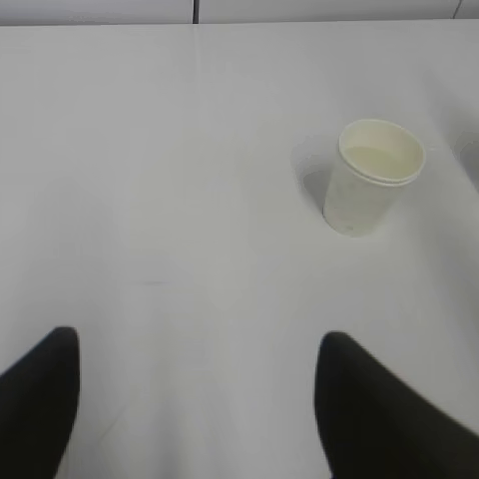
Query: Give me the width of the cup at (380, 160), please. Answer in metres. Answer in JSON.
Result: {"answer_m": 0.058}
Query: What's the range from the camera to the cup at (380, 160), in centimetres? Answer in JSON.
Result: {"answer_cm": 40.0}
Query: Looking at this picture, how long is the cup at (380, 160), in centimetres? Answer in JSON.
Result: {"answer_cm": 10.0}
